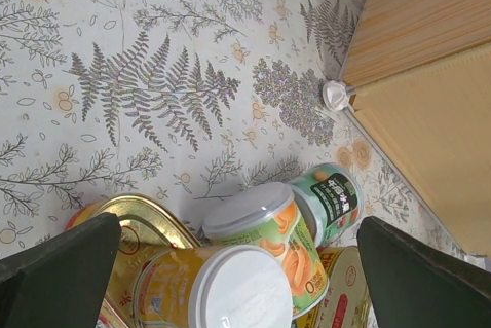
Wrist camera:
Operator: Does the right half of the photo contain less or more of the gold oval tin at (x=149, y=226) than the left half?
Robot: Less.
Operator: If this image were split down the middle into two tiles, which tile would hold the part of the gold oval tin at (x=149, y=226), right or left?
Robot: Left.
